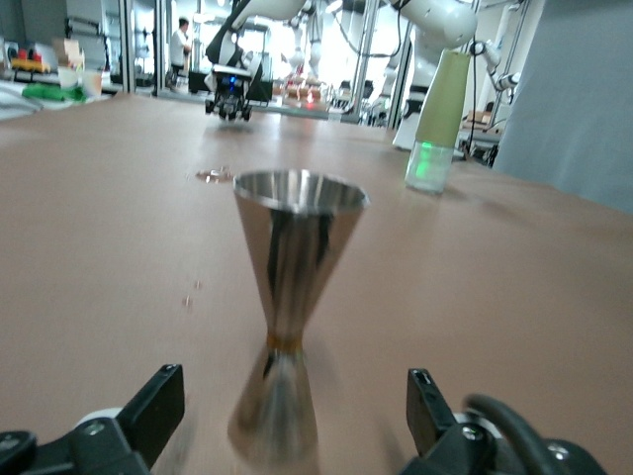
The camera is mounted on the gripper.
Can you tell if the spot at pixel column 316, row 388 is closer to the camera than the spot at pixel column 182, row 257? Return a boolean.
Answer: True
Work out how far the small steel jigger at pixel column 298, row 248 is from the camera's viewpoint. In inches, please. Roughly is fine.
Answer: The small steel jigger at pixel column 298, row 248 sits about 6 inches away.
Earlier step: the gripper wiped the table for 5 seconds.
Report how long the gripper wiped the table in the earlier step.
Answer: The gripper wiped the table for 5 seconds.
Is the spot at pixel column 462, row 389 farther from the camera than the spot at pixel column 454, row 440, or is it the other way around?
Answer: The spot at pixel column 462, row 389 is the more distant one.
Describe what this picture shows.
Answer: A shiny double-cone metal jigger stands on a brown tabletop between the gripper's black fingers, with a green, tapered object with a clear end, robot arms and a workshop in the background.
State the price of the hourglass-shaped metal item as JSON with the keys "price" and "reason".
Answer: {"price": null, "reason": "The price can't be told from the photo."}
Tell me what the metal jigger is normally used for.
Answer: It is normally used for measuring liquids when mixing drinks.
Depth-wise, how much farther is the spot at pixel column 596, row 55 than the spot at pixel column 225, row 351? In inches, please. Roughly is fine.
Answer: It's 48 inches farther away.
